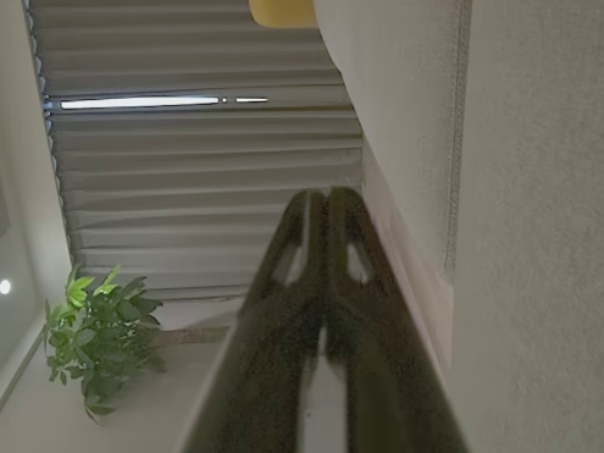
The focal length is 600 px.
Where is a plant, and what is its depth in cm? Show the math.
Position in the image: (99, 332)
Endpoints: (98, 285), (108, 413)
Apparent span = sqrt((108 - 98)**2 + (413 - 285)**2) = 128 px
Physical span ~ 72.4 cm
Depth = focal length * physical span / apparent span = 600 * 72.4 / 128 = 339.4 cm
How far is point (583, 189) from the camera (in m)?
0.225
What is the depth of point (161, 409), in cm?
338.0
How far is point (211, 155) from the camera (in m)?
3.988
